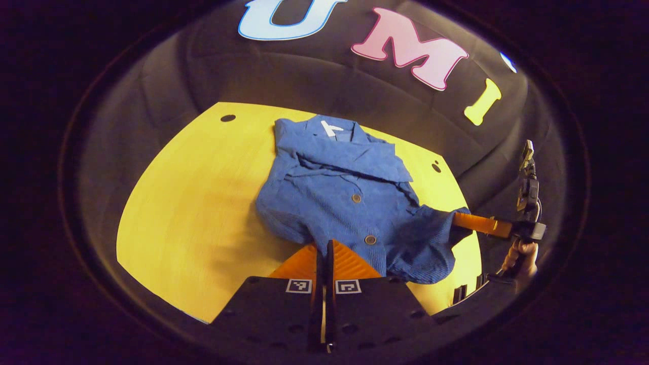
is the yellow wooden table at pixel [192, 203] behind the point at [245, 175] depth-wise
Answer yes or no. no
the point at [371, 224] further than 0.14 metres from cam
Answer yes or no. yes
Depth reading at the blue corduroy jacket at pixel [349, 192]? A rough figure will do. About 0.35 metres.
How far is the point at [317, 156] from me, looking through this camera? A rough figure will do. Approximately 0.36 metres.
